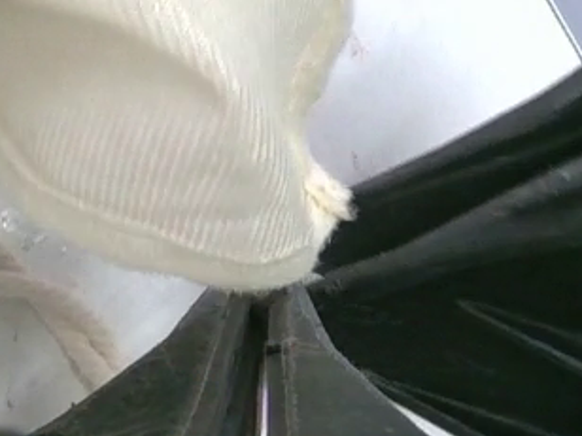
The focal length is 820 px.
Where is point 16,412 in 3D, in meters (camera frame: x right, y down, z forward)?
(-0.073, 0.052, 0.218)

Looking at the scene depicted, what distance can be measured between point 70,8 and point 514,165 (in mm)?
116

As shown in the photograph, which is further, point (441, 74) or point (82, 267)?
point (441, 74)

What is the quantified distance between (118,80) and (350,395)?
0.044 metres

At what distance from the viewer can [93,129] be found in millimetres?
96

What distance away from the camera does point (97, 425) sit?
7.9 cm

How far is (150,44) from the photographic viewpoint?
0.296 feet

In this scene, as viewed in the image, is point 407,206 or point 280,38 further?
point 407,206

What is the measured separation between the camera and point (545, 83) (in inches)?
17.83

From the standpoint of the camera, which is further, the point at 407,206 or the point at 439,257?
the point at 407,206

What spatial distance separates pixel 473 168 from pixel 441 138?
0.658ft

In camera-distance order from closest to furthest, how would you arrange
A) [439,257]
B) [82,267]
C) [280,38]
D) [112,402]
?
[112,402] < [280,38] < [439,257] < [82,267]

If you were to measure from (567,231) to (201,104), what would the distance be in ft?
0.234

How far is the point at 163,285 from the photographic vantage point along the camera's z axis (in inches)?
10.15

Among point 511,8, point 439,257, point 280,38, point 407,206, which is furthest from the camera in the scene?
point 511,8

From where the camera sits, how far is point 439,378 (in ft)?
0.511

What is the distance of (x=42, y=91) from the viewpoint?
9.5cm

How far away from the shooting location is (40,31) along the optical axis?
0.092 metres

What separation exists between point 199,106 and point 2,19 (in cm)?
2.4

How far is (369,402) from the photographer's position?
87 millimetres

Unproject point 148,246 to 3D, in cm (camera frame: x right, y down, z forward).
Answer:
(-1.8, 0.4, 10.5)

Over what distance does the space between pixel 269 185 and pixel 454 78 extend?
0.312 metres

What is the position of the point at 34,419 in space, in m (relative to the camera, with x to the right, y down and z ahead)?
(-0.069, 0.054, 0.221)
